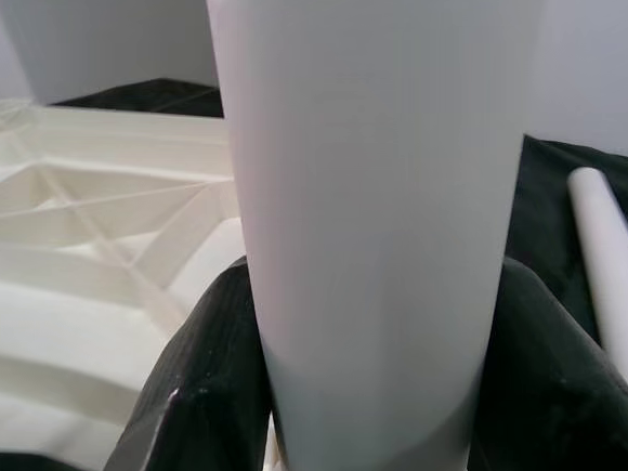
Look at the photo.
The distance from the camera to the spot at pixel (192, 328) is 2.6 in.
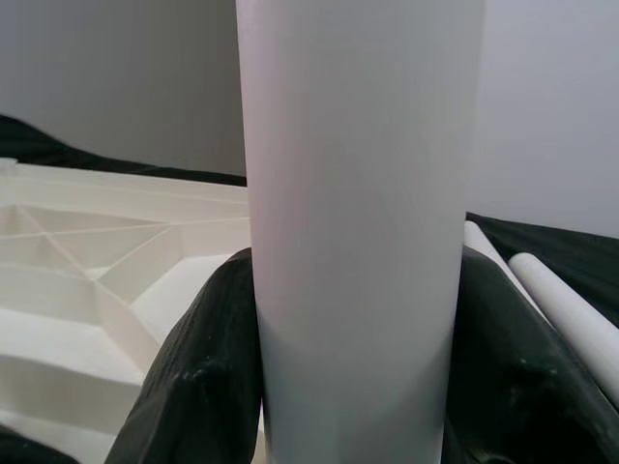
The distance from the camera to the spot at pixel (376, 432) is 2.6 in.
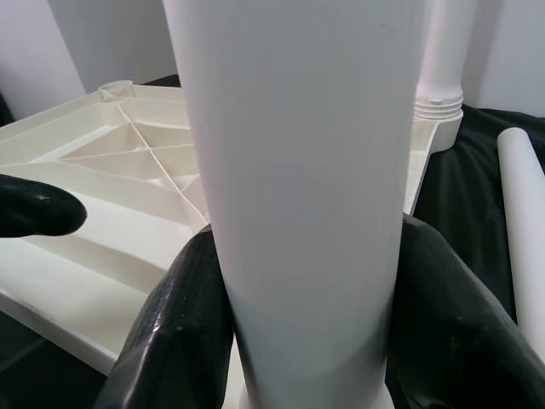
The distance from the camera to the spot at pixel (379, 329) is 2.6 in.
